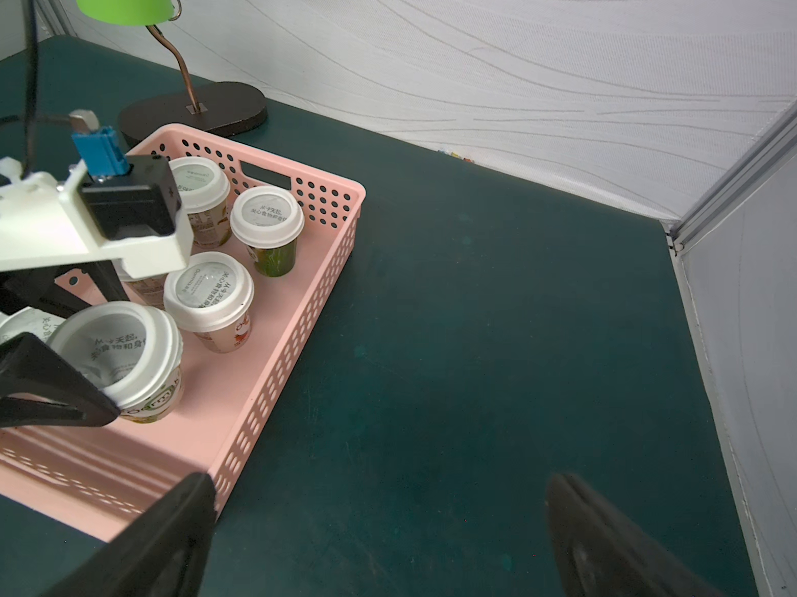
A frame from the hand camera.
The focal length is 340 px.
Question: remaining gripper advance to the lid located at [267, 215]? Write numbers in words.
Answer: twenty-nine centimetres

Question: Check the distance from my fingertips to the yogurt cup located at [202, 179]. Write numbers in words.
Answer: thirty-seven centimetres

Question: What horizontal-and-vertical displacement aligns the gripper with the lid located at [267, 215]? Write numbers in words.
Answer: eleven centimetres to the left / zero centimetres up

